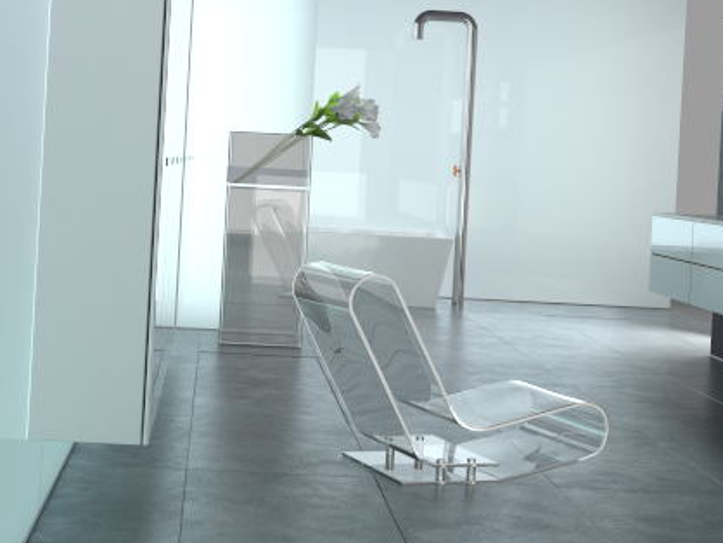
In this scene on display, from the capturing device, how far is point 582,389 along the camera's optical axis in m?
9.59

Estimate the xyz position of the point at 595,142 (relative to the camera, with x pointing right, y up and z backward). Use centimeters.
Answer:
(236, 131, -1559)

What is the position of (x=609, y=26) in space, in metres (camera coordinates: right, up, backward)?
(2.50, 2.47, -15.51)

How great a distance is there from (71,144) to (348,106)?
18.5 feet

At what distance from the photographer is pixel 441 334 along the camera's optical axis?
12.2m

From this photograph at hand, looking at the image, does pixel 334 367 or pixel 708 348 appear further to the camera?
pixel 708 348

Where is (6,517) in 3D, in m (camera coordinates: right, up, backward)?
(-1.07, -0.74, -4.60)

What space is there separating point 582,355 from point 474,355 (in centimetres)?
90

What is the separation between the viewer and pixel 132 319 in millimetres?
5019

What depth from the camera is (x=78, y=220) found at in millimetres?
4978

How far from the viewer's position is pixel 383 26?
15295 millimetres

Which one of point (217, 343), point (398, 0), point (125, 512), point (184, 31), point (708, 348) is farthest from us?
point (398, 0)

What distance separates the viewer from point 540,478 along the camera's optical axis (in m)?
6.78

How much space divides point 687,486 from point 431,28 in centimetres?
920

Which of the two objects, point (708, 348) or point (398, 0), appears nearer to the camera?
point (708, 348)

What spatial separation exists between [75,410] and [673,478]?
121 inches

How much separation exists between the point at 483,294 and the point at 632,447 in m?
7.92

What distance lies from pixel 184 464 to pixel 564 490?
1.60 m

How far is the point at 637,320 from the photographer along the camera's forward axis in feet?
47.1

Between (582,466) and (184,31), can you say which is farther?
(582,466)

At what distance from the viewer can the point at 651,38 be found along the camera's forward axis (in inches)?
612

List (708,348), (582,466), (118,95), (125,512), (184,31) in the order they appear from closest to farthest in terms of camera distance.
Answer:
(118,95), (125,512), (184,31), (582,466), (708,348)
